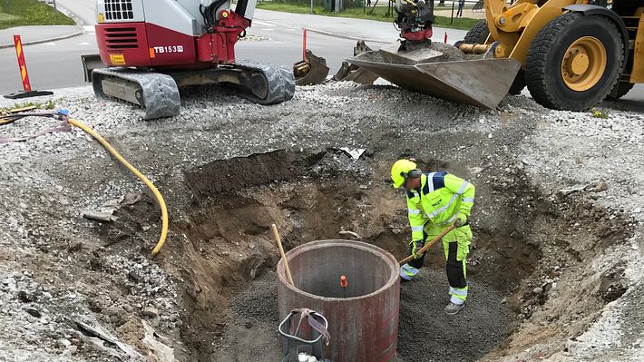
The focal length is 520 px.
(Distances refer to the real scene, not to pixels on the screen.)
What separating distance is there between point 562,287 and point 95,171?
17.2ft

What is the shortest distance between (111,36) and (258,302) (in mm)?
4367

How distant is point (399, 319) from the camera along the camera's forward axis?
591 cm

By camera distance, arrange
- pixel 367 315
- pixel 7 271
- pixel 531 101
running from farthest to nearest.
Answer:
pixel 531 101
pixel 367 315
pixel 7 271

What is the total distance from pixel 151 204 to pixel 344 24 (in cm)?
2378

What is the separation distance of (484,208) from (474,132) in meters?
1.31

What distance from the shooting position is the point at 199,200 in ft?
21.3

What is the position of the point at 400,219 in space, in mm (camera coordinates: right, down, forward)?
(1060, 515, 6966)

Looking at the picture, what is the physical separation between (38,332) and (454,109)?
626 cm

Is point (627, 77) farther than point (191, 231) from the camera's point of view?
Yes

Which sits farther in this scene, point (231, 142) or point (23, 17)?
point (23, 17)

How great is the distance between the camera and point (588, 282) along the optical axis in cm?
482

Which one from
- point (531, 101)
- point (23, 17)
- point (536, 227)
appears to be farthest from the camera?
point (23, 17)

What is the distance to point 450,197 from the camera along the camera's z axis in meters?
5.33

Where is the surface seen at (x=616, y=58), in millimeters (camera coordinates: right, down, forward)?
(4631, -1927, 8098)

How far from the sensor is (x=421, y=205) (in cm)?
560

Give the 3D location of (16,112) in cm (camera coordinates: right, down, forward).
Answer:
(-429, -97, 727)

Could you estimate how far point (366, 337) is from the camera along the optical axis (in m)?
4.95

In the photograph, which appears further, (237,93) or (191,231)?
(237,93)

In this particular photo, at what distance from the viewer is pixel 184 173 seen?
21.3 ft

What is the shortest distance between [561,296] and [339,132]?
387 centimetres

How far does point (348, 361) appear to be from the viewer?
5006 mm

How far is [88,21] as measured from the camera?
90.9ft
